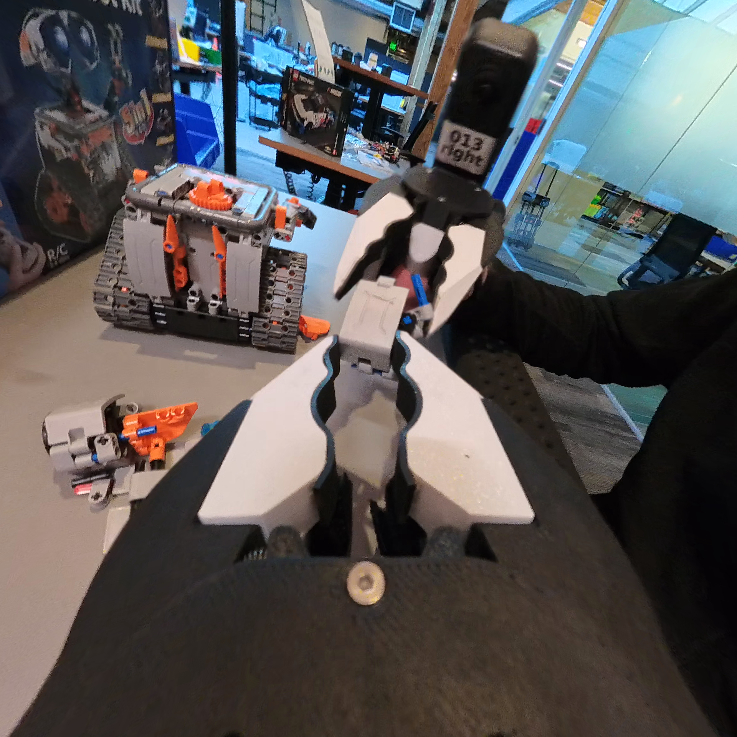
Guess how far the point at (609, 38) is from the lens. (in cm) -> 291.6
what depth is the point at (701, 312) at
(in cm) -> 31.5
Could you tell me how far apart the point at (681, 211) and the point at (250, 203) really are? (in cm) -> 331.4
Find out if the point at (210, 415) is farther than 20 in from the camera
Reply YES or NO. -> NO
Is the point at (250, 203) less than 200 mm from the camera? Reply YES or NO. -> NO
